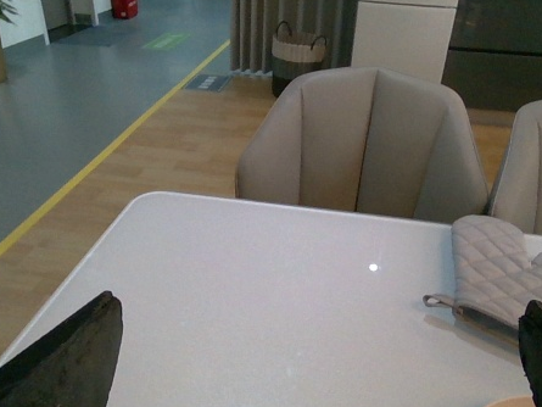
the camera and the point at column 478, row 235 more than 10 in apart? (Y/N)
Y
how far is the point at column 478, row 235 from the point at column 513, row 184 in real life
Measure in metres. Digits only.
0.192
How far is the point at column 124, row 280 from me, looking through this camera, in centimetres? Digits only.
64.5
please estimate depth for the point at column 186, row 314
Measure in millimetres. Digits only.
590
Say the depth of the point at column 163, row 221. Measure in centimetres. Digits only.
78.2
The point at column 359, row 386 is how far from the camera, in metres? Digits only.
0.497
